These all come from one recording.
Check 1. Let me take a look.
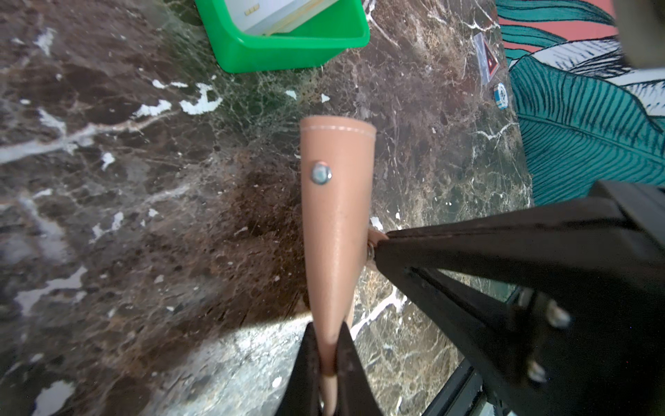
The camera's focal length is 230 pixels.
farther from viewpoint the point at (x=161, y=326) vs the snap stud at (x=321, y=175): point at (x=161, y=326)
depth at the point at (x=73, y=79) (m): 0.097
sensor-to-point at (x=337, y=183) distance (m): 0.071
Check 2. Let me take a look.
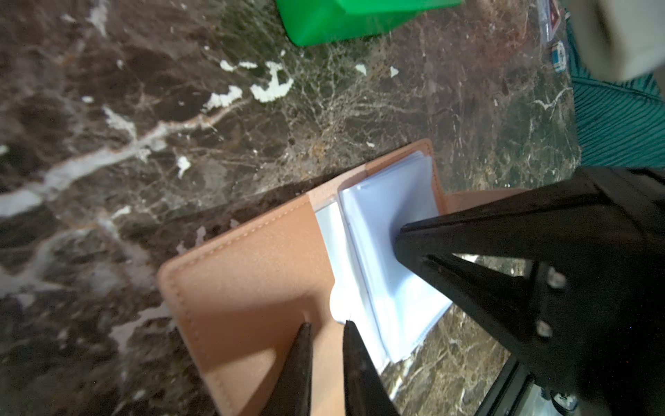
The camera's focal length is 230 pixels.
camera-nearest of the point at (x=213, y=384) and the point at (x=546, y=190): point at (x=213, y=384)
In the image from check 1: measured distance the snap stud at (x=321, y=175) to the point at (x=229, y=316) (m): 0.095
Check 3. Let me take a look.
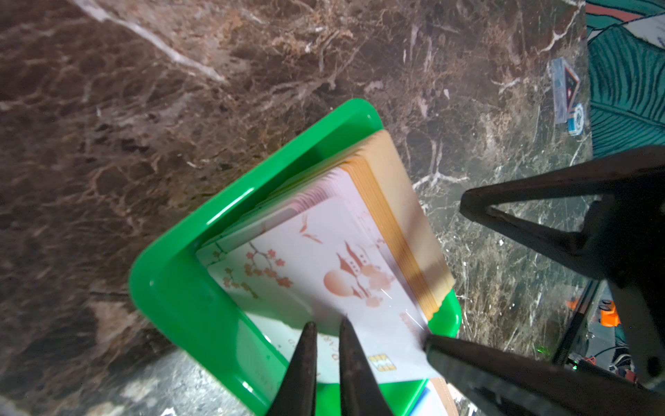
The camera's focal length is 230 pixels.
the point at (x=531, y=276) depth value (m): 0.281
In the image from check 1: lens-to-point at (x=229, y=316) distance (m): 0.121
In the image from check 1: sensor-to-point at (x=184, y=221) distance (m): 0.114
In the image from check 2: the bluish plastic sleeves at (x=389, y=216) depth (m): 0.131
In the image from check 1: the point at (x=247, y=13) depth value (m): 0.120
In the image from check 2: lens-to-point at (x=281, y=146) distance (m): 0.105
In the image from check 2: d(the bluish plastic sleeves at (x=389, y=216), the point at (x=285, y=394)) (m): 0.092
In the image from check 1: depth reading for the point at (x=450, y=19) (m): 0.316
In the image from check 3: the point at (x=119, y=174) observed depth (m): 0.085
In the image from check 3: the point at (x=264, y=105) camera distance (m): 0.110
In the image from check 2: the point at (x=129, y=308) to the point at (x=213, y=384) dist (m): 0.036
